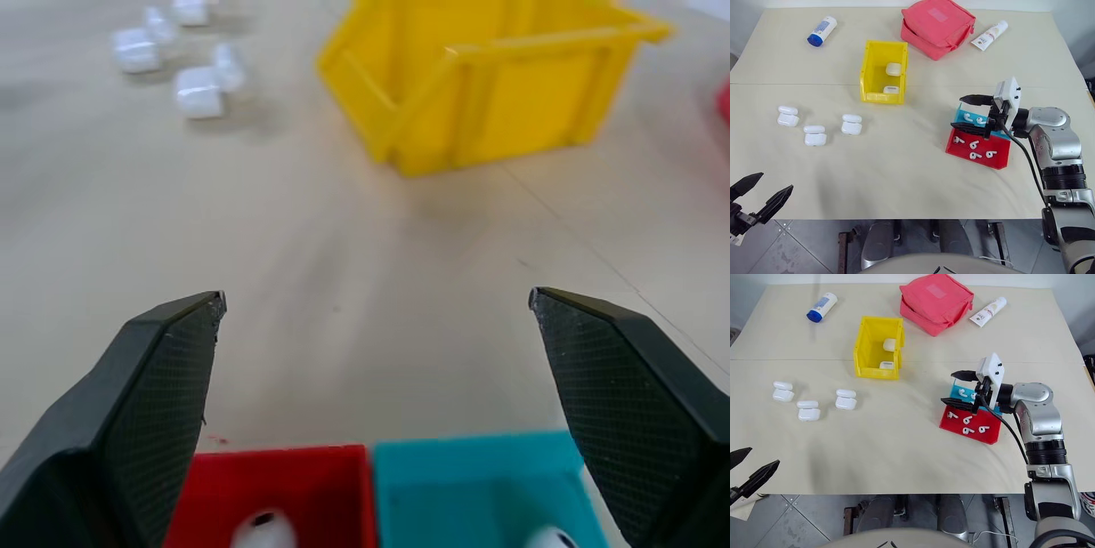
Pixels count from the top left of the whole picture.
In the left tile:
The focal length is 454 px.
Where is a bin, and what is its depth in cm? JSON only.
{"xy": [490, 80], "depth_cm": 23.9}
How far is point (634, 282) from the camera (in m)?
0.238
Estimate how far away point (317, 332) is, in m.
0.207
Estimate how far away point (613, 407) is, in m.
0.072
